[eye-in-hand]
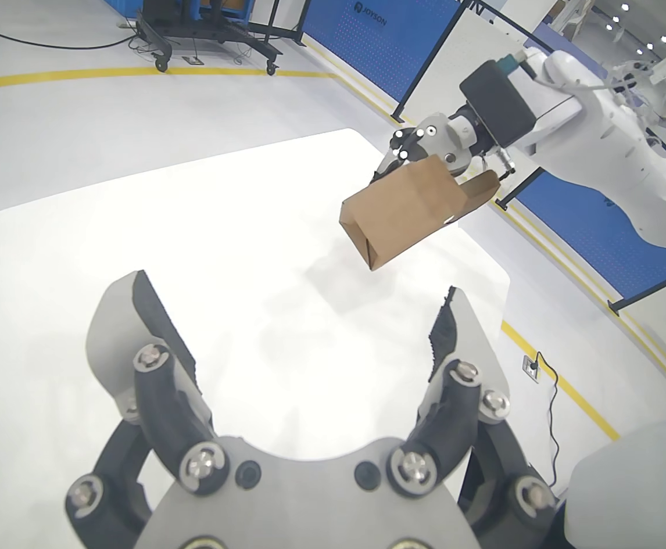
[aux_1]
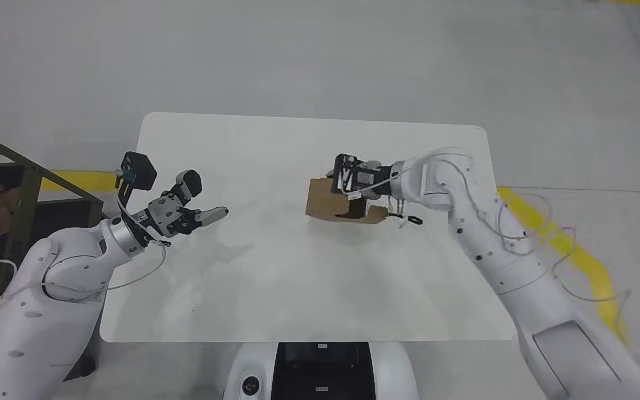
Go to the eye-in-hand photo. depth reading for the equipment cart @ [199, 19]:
1.9 m.
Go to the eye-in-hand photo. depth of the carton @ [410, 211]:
0.3 m.
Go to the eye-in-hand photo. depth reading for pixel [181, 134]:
1.4 m.
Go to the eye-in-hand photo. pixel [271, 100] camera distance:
2.0 m.
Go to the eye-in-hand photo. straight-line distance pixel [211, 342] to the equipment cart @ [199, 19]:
2.7 m.
